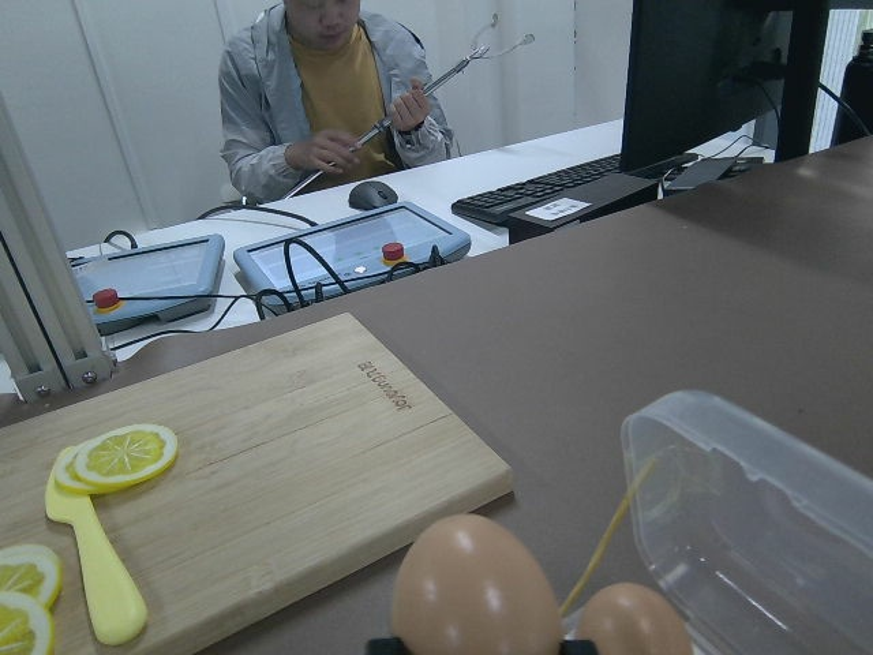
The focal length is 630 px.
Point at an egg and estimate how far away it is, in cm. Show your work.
Location: (474, 594)
Edge pixels: (396, 584), (549, 584)
Span in the image = 549 − 396 = 153 px
Actual span ≈ 3.7 cm
Depth = focal length × actual span ÷ span in the image = 630 × 3.7 ÷ 153 = 15.2 cm
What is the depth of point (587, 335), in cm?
50.4
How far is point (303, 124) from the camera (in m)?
1.43
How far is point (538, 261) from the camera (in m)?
0.64
